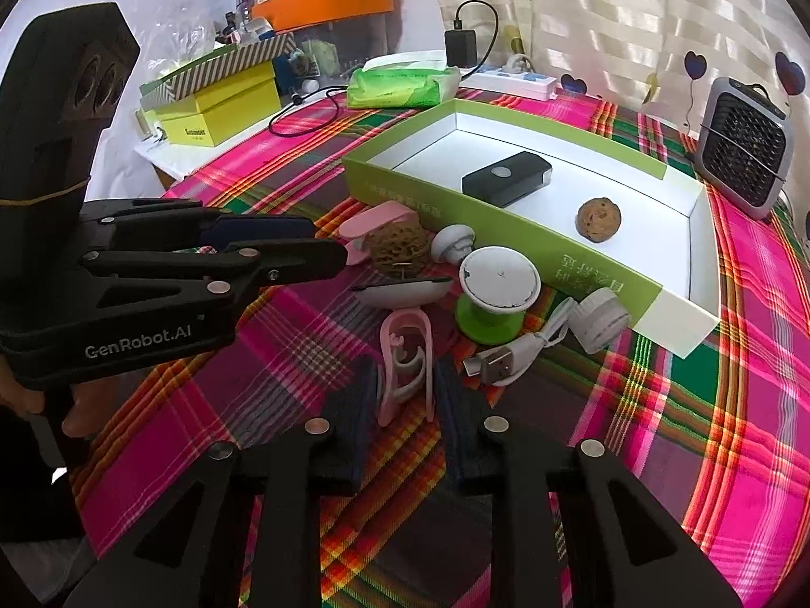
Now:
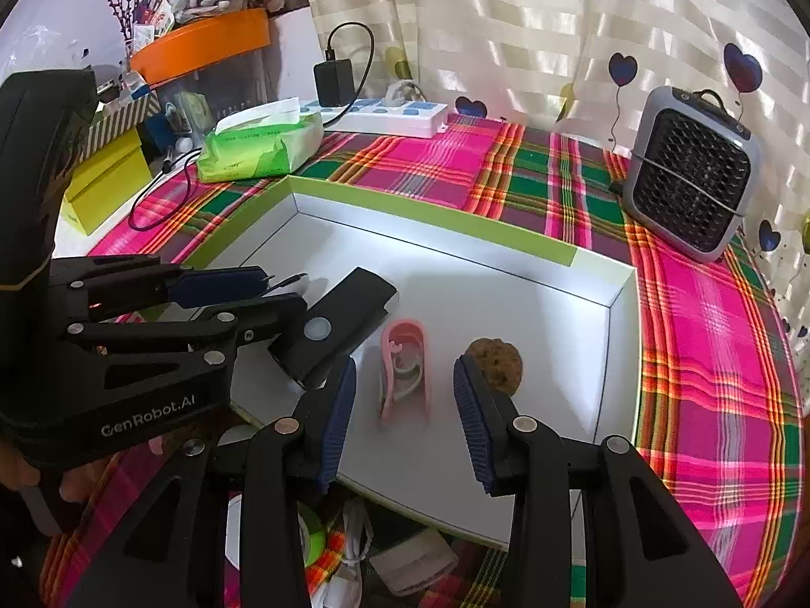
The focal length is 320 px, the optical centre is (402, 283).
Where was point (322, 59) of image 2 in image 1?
[447, 28]
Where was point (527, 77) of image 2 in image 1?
[620, 64]
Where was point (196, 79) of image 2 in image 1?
[330, 29]
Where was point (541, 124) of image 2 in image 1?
[630, 104]
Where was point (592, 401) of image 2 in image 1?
[685, 263]
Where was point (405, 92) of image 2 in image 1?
[520, 64]
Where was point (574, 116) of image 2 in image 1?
[657, 100]
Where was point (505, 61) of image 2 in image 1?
[603, 48]
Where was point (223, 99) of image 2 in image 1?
[350, 51]
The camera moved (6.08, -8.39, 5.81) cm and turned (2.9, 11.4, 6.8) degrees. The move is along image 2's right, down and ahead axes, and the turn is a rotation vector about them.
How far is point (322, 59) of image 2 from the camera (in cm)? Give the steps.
Match in image 1: (447, 28)
Lens distortion: too large to triangulate
Estimated depth: about 43.8 cm
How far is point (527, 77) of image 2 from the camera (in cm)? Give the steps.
Match in image 1: (620, 64)
Lens distortion: too large to triangulate
Estimated depth: about 32.7 cm
